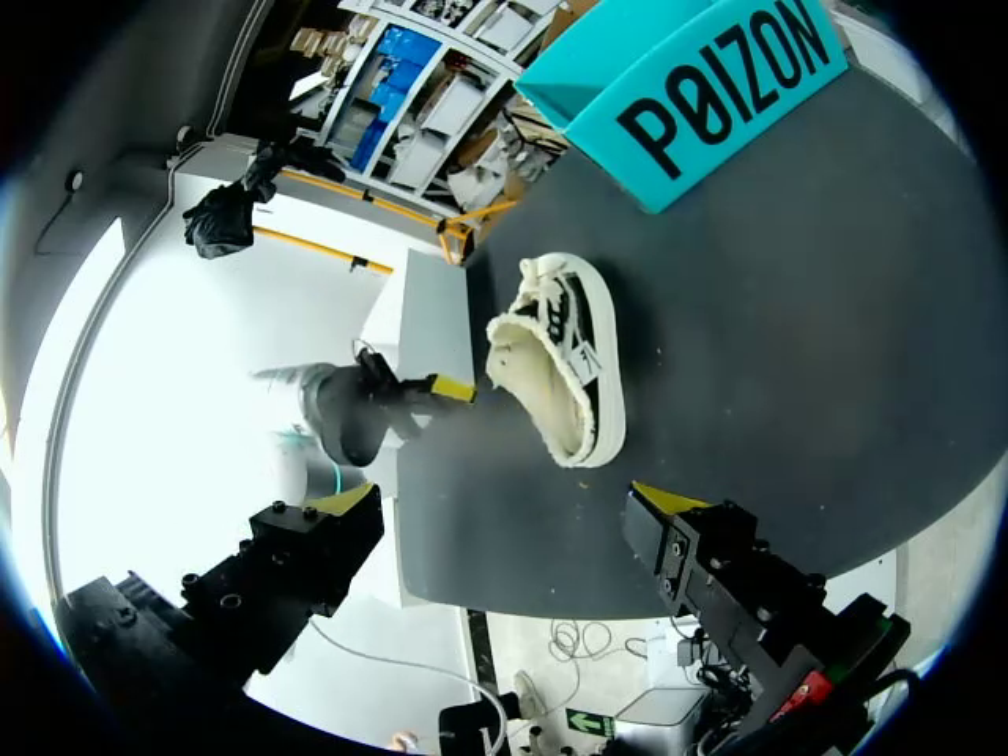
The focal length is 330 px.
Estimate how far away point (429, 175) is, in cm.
195.1
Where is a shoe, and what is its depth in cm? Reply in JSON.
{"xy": [555, 353], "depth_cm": 29.0}
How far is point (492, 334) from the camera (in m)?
0.324
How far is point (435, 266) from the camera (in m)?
0.642
